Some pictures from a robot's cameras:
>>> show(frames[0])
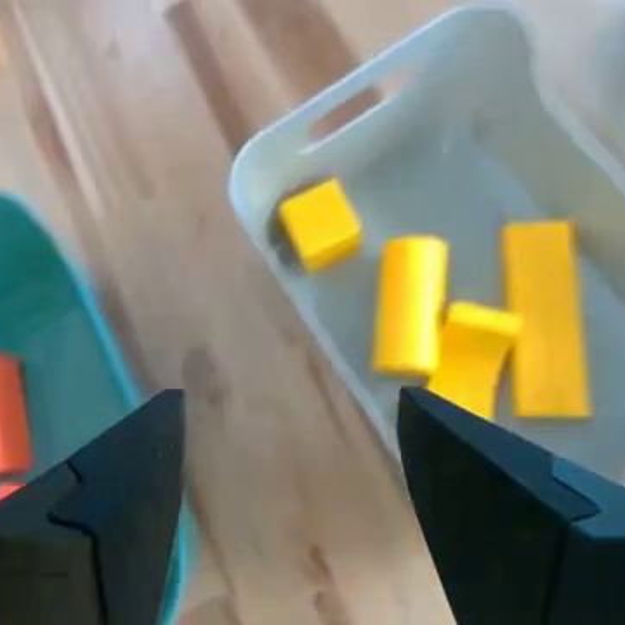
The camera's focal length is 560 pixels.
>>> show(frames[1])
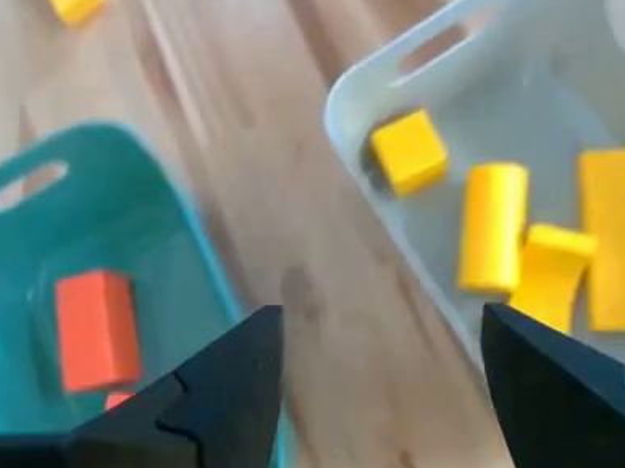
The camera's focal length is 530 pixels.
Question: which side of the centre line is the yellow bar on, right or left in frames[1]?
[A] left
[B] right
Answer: B

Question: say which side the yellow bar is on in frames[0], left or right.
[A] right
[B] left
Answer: A

